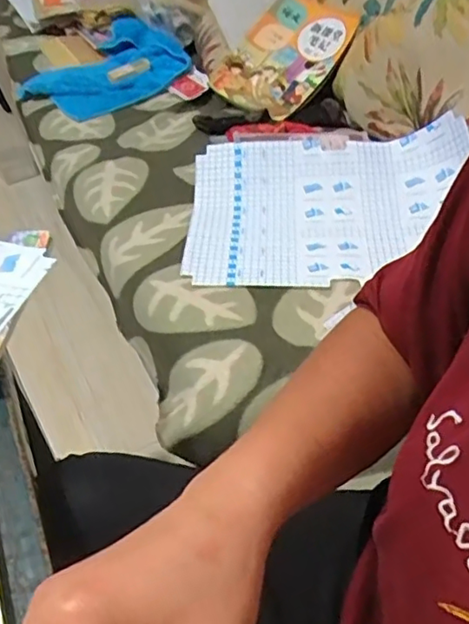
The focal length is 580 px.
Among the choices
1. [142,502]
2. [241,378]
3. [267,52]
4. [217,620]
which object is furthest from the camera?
[267,52]

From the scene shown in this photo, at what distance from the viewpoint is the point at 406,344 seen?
320mm

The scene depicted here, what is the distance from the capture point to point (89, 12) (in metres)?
1.369

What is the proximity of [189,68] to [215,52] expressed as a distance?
0.081 metres

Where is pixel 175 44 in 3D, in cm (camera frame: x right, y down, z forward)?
(-12.8, -58.0, 128.8)

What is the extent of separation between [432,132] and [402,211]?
134 mm

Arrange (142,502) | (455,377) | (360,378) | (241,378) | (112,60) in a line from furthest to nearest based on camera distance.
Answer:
(112,60) > (241,378) > (142,502) > (360,378) > (455,377)

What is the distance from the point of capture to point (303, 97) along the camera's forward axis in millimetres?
1091

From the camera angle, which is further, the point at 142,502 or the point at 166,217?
the point at 166,217

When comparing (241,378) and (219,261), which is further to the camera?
(219,261)

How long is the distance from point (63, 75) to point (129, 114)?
0.679 ft

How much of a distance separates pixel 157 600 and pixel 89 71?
4.119ft

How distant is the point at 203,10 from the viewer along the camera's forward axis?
1.333 metres

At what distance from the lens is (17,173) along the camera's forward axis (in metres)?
1.762

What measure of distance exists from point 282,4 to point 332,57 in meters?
0.152

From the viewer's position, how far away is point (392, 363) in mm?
335

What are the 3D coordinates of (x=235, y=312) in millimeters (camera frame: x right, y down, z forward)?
(2, 0, 714)

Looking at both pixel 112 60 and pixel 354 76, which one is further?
pixel 112 60

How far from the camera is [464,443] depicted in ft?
0.731

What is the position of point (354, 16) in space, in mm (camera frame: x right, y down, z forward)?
(221, -543, 1086)

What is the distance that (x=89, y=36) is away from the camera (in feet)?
4.668

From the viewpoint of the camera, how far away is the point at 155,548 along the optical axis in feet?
0.675

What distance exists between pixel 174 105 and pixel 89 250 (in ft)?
1.305
